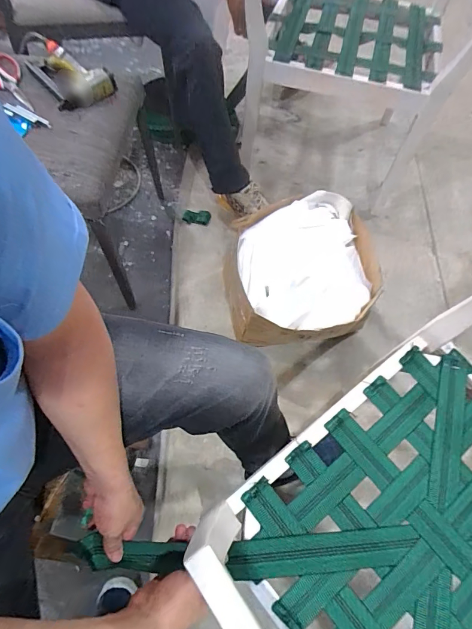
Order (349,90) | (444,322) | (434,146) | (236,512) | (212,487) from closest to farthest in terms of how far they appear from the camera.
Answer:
(236,512) < (444,322) < (212,487) < (349,90) < (434,146)

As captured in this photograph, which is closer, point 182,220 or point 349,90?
point 349,90

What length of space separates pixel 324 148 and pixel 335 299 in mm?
831

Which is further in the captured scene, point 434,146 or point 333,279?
point 434,146

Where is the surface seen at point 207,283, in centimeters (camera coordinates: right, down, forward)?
(-9.0, -9.8, 120.5)

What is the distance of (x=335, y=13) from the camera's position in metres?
1.266

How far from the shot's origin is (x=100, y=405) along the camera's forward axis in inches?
16.74

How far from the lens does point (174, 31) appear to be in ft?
3.411

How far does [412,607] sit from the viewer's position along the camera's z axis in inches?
20.02

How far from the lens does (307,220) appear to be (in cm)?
106.9

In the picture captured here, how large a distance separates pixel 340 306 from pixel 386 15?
0.969m

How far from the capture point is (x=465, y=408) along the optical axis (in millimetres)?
636

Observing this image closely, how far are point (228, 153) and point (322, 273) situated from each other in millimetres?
612

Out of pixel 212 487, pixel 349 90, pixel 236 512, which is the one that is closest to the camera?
pixel 236 512

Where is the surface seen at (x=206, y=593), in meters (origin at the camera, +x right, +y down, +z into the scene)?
(-0.028, 0.258, 0.344)

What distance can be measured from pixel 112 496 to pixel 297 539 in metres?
0.264

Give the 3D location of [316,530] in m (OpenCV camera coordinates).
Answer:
(0.115, 0.309, 0.538)

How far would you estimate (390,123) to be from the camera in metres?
1.530

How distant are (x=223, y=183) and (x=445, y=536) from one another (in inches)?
45.50

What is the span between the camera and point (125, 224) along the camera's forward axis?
51.49 inches

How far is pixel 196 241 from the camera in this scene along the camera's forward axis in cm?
127.2

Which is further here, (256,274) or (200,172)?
(200,172)

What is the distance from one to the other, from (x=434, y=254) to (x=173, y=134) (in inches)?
41.18
